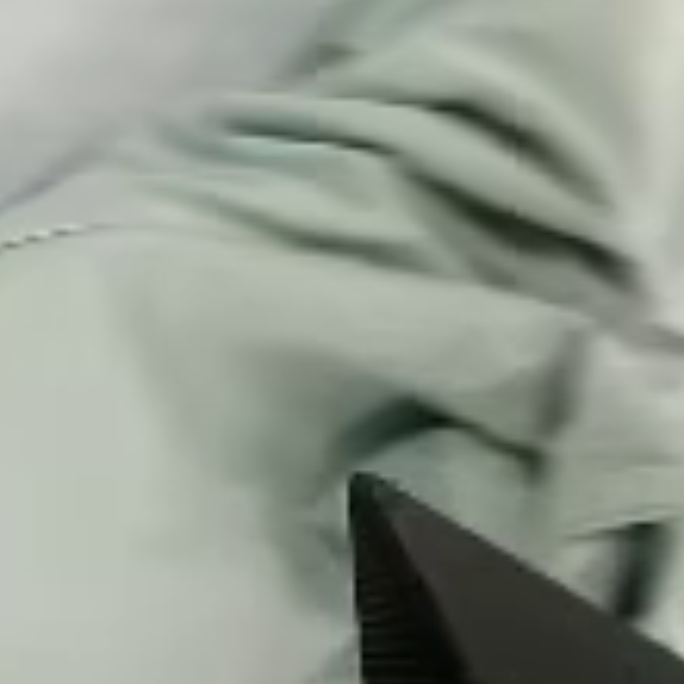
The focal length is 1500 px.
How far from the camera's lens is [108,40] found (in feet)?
0.891

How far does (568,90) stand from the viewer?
35.4 centimetres

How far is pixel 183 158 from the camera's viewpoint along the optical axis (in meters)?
0.292

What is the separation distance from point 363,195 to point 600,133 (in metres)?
0.073

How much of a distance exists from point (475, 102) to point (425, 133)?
0.061 feet

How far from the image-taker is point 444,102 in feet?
1.093

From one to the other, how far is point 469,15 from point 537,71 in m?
0.026

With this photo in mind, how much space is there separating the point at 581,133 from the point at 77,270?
5.41 inches

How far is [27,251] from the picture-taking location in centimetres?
27.1

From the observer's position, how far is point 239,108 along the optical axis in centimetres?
29.7

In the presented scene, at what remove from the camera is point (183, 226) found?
0.960 ft

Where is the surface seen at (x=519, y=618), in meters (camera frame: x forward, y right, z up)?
(0.095, 0.011, -0.017)

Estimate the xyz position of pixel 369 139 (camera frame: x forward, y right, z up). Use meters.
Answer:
(0.320, 0.006, 0.043)

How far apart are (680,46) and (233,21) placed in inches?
5.27

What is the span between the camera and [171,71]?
28.3cm

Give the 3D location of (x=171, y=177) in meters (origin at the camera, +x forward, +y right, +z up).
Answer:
(0.290, -0.033, 0.032)

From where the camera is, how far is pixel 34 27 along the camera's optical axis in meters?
0.261
